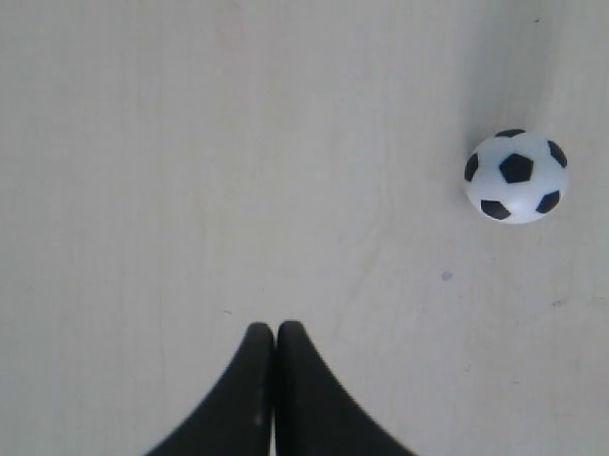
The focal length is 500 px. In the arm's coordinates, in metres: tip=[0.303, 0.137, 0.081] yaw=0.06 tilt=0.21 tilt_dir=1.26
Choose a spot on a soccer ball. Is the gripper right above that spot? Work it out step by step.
Soccer ball: at (517, 173)
Going straight down, the gripper lands at: (258, 266)
Gap right in the picture ≈ 0.088 m
Gap up in the picture ≈ 0.042 m
Picture right, in the arm's axes = (cos(yaw), sin(yaw)) = (cos(0.06), sin(0.06)) = (0.998, 0.060)
Picture up, in the arm's axes = (-sin(yaw), cos(yaw)) = (-0.060, 0.998)
Move = gap right × picture right + gap up × picture up = 0.088 × (0.998, 0.060) + 0.042 × (-0.060, 0.998) = (0.085, 0.047) m
Target = tip + move = (0.303, 0.137) + (0.085, 0.047) = (0.388, 0.184) m
Length of the move = √(0.085² + 0.047²) = 0.097 m
Lined up (within 0.02 m)? 0.097 ≥ 0.02, so no
